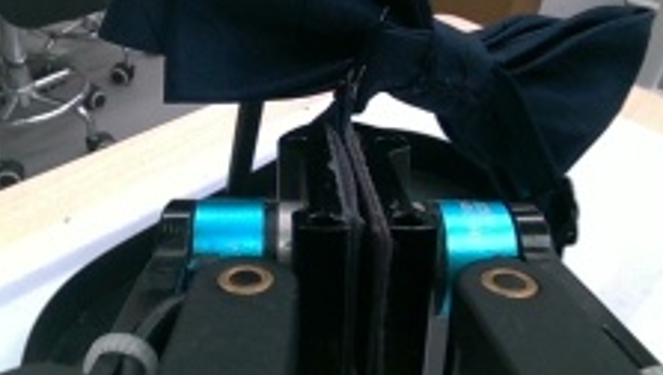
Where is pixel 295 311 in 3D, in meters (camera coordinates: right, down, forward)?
(-0.004, 0.013, 0.068)

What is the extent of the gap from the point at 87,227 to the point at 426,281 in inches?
12.57

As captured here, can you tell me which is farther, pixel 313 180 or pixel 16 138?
pixel 16 138

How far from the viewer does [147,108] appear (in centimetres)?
162.2

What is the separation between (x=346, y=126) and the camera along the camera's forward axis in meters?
0.114

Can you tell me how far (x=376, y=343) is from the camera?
8.5cm

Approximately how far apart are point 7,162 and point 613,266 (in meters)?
1.297

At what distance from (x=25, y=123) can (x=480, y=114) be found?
1.400m

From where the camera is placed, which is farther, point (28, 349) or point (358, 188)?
point (28, 349)

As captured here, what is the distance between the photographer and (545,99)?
13.1 cm

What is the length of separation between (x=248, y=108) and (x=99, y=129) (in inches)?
52.10

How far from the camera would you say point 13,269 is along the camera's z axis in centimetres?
32.8

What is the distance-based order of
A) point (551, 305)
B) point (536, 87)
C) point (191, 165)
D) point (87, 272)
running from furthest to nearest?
1. point (191, 165)
2. point (87, 272)
3. point (536, 87)
4. point (551, 305)

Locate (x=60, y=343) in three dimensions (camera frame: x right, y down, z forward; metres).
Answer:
(-0.123, 0.071, 0.287)

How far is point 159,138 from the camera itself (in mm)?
461

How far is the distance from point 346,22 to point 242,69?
0.079ft

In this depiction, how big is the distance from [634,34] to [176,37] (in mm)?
92

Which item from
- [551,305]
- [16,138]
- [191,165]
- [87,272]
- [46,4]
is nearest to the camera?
[551,305]

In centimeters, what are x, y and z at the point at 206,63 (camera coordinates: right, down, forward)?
(-2.5, -2.5, 12.8)

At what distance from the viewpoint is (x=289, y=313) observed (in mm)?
67

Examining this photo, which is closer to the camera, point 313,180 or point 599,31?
point 313,180

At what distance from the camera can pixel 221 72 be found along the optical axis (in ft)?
0.425

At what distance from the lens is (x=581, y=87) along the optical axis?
0.437ft
